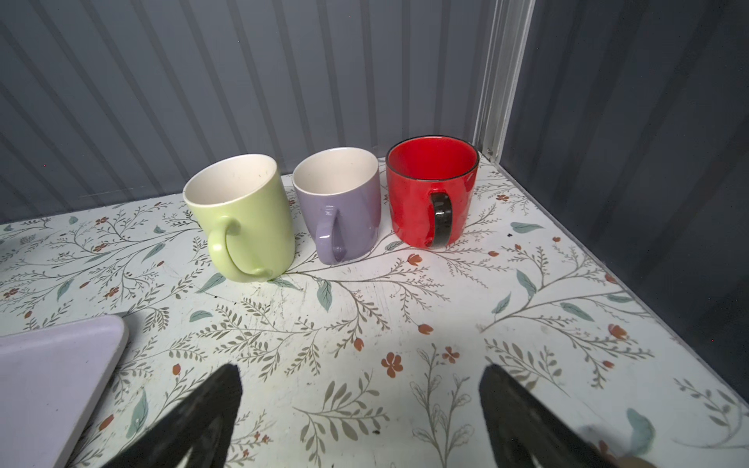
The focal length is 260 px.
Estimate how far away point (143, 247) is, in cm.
34.7
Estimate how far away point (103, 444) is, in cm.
18.6
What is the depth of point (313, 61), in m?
0.38
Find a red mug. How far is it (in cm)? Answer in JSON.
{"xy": [433, 164], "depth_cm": 30.1}
